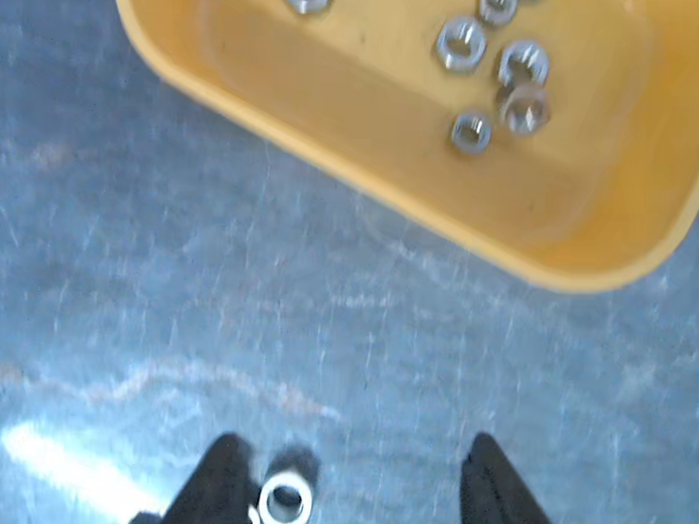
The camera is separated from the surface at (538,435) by 0.27 meters.
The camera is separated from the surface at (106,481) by 0.27 meters.
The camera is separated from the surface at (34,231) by 0.26 meters.
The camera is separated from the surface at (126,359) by 0.26 meters.
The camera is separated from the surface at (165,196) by 0.26 meters.
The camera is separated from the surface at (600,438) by 0.27 meters.
